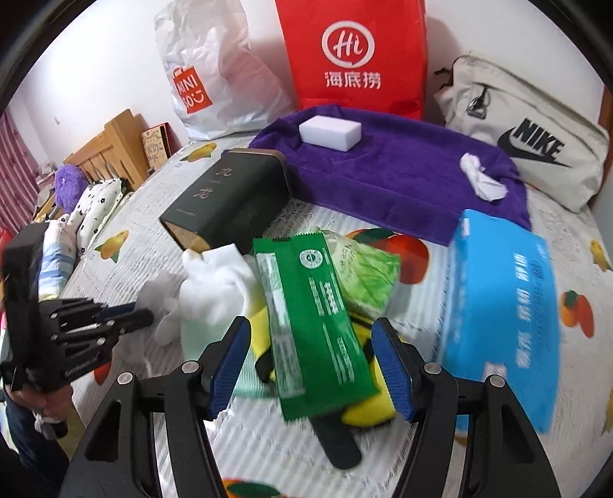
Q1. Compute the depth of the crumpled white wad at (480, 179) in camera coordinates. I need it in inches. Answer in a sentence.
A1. The depth of the crumpled white wad at (480, 179) is 8.9 inches.

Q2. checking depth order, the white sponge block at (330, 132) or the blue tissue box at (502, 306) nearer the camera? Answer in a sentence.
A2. Between the white sponge block at (330, 132) and the blue tissue box at (502, 306), the one more in the foreground is the blue tissue box.

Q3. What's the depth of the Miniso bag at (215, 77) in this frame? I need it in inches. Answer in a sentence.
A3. The z-distance from the camera to the Miniso bag at (215, 77) is 10.9 inches.

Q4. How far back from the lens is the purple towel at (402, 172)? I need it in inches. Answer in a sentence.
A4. From the viewpoint of this photo, the purple towel at (402, 172) is 10.5 inches away.

